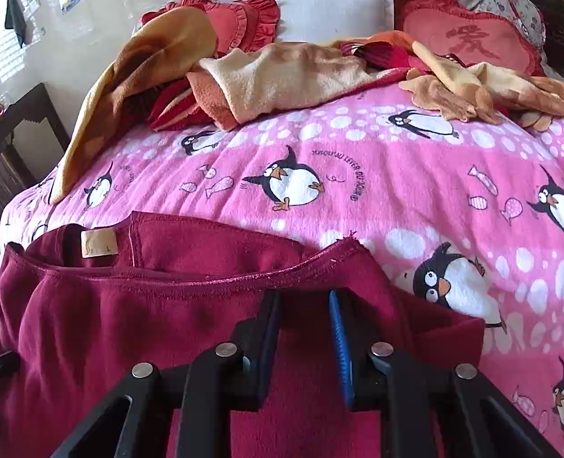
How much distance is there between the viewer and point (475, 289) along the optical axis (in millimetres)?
102

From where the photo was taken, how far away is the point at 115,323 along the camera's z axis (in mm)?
123

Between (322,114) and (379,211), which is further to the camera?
(322,114)

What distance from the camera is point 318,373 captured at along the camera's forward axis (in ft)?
0.320

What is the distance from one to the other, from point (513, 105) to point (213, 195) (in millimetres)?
362

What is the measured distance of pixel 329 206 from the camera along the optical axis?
0.454ft

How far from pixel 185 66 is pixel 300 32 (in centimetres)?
36.8

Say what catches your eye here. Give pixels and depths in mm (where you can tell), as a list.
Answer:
- bed before red cushions (469, 37): 413 mm
- white pillow (334, 10): 465 mm
- dark cabinet (1, 136)

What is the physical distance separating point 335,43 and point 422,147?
0.869 feet

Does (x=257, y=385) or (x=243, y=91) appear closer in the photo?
(x=257, y=385)

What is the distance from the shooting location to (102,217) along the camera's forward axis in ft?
0.636

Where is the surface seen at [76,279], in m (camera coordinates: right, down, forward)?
(-0.128, 0.031, 0.135)

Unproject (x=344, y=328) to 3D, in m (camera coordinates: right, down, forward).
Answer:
(0.021, 0.034, 0.088)

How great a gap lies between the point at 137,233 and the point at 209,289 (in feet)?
0.234

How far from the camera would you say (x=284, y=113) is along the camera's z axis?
0.233 metres

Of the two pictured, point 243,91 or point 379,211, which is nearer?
point 379,211

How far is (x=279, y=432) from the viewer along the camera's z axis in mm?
87

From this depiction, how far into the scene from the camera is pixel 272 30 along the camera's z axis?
0.485 metres
